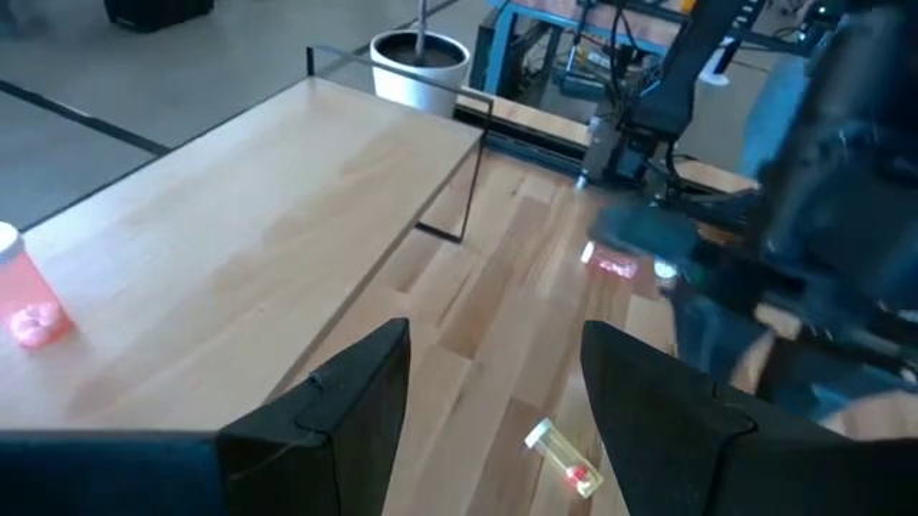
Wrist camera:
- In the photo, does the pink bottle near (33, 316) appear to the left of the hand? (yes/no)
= yes
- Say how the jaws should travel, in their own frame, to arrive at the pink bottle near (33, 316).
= 21.6 cm left, 4.5 cm down and 10.1 cm forward
